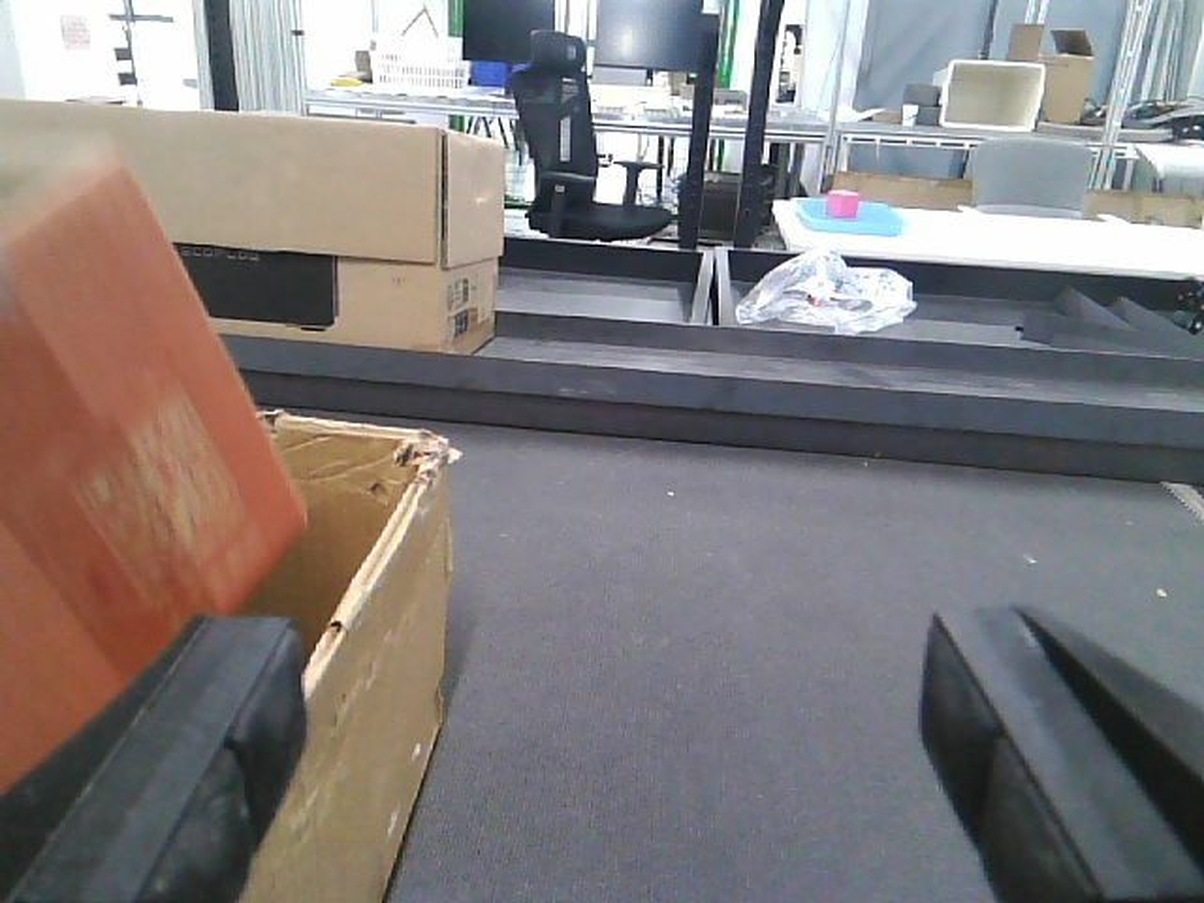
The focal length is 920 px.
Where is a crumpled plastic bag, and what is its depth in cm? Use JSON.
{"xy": [830, 292], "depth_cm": 160.5}
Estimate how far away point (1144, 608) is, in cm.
70.8
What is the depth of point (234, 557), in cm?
34.3
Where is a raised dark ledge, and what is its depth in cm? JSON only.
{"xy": [753, 377], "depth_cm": 90.5}
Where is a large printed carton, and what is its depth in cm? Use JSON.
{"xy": [245, 207], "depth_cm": 91.9}
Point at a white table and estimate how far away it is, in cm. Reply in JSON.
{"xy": [996, 234], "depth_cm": 218.0}
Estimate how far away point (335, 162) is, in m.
0.901
